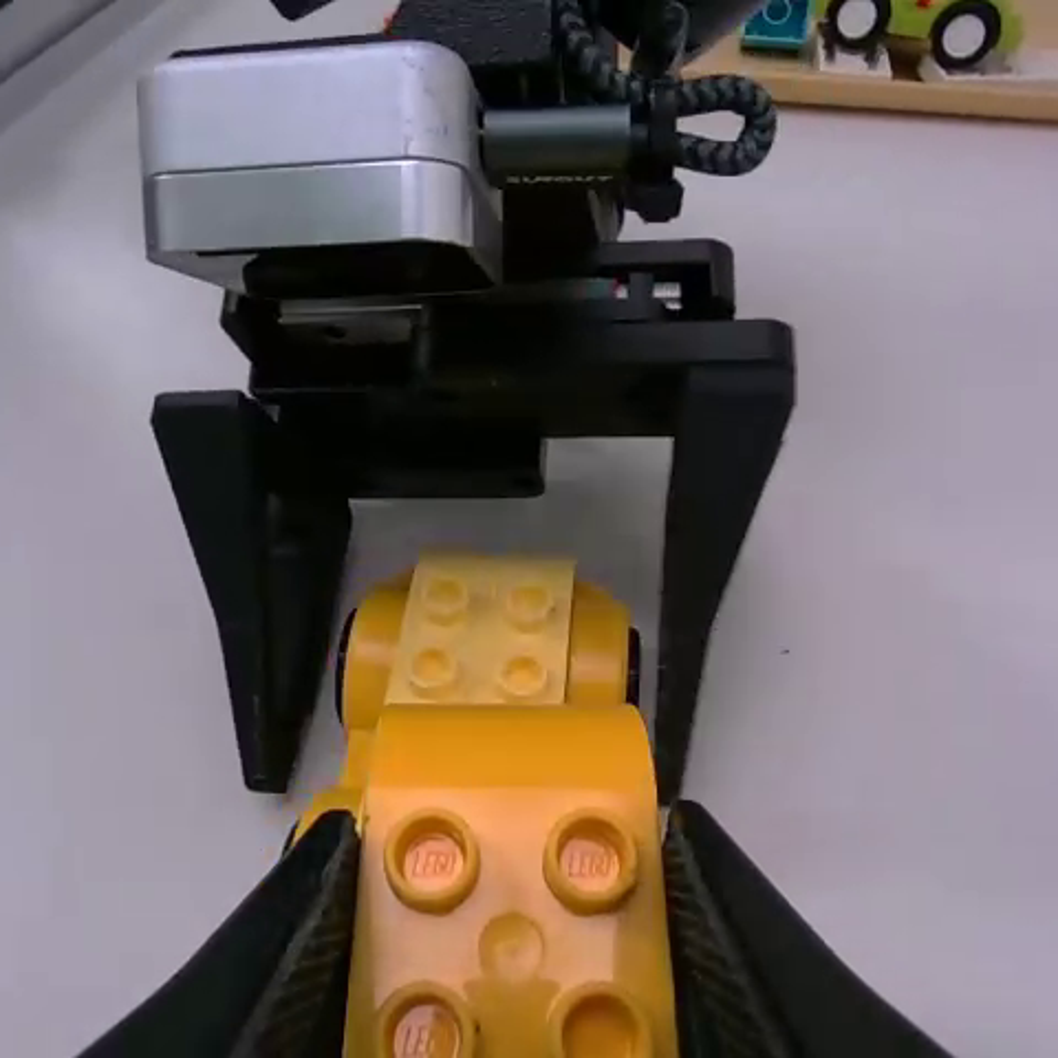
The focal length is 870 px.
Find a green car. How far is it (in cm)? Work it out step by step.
Position in the image: (964, 31)
Opposite edges: (834, 35), (1021, 35)
Size in pixels = 1021 − 834 = 187 px
Real size ≈ 8.1 cm
Distance = focal length × real size / size in pixels = 870 × 8.1 / 187 = 37.7 cm
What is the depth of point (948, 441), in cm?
24.7
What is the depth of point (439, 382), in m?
0.157
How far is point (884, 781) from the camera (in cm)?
17.9
